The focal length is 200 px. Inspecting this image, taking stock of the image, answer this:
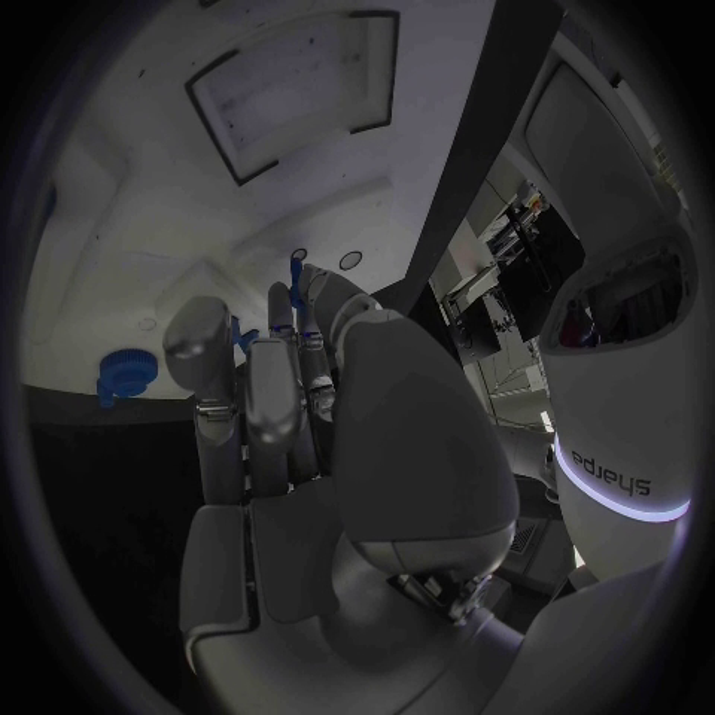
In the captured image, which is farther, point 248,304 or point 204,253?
point 248,304

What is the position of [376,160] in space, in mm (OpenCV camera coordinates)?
(14, -94, 97)

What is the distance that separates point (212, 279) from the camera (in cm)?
11.2

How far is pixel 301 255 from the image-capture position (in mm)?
137

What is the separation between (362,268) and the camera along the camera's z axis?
19.5cm

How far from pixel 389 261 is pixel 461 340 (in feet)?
4.679

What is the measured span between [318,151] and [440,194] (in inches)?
4.78

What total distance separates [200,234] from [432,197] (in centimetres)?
17.7

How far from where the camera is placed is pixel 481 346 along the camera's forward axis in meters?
1.319

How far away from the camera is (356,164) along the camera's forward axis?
9.6cm

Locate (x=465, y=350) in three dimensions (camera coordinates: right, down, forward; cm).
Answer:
(89.6, -4.1, 143.9)

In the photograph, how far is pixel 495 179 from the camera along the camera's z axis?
63.9 cm

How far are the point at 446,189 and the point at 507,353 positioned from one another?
3921 millimetres

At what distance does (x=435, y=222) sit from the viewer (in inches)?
7.26

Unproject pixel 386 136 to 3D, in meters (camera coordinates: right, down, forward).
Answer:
(0.019, -0.099, 0.085)

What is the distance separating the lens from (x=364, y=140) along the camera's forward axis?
0.274ft

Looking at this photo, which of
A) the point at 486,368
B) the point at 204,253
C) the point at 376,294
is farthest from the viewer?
the point at 486,368

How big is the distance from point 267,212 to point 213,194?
1.28 inches

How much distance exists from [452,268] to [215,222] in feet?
4.460

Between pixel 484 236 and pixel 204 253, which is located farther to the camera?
pixel 484 236

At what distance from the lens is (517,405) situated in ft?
9.527

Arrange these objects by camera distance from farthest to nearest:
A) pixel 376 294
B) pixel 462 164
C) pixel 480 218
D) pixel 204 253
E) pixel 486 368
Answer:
pixel 486 368
pixel 480 218
pixel 376 294
pixel 462 164
pixel 204 253

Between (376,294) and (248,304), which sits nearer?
(248,304)
